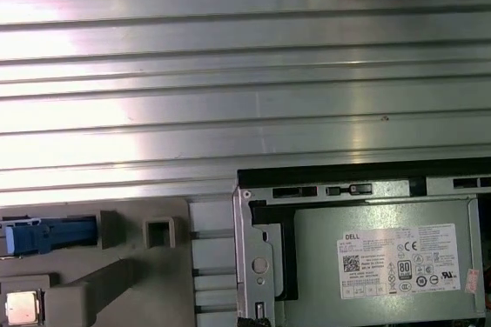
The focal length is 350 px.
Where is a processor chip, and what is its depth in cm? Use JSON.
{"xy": [22, 308], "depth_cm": 34.4}
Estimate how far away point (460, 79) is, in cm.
38.2
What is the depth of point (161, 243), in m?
0.351
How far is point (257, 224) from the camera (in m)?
0.201
